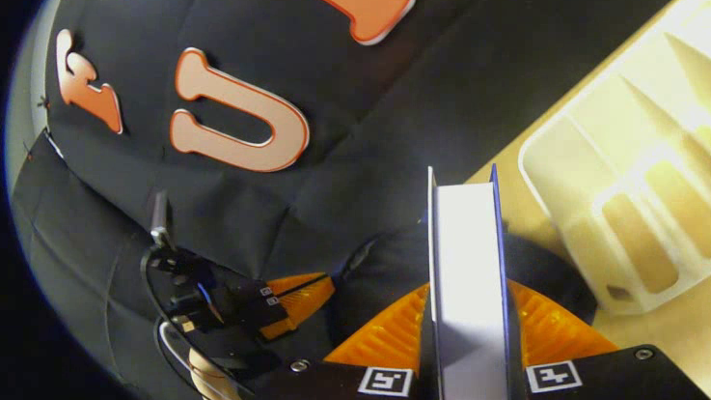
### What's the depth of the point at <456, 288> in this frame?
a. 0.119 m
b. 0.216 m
a.

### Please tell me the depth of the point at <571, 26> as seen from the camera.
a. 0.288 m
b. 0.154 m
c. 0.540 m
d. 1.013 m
a.

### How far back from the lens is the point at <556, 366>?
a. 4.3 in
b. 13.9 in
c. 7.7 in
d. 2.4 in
d.

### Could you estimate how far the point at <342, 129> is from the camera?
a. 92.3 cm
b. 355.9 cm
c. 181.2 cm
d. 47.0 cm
d.

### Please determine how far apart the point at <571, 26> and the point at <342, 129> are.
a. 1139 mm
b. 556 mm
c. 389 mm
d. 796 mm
c.

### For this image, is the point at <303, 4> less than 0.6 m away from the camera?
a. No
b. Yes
b.

